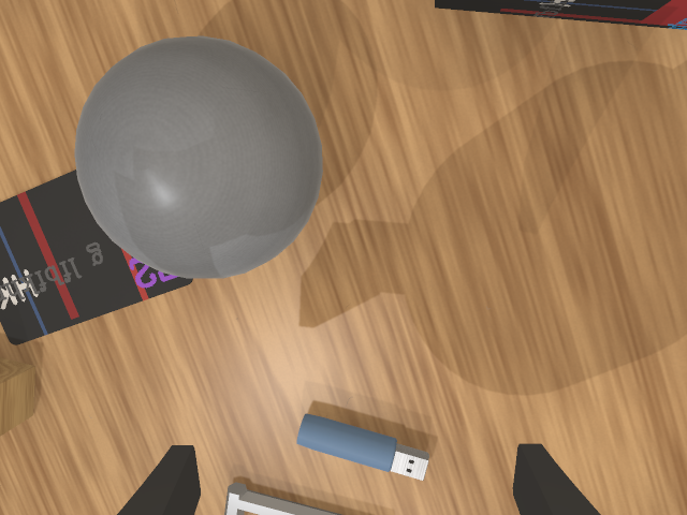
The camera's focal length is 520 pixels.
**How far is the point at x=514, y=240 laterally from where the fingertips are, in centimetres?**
5.2 centimetres to the right, roughly.

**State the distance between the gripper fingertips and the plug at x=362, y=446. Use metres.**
Around 0.048 metres, I'd say.

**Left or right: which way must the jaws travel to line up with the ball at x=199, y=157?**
From what I can see, left.

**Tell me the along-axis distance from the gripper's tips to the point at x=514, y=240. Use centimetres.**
Roughly 5.5 centimetres.

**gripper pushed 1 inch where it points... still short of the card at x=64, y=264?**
yes

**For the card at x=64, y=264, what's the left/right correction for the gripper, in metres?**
From here, 0.111 metres to the left.

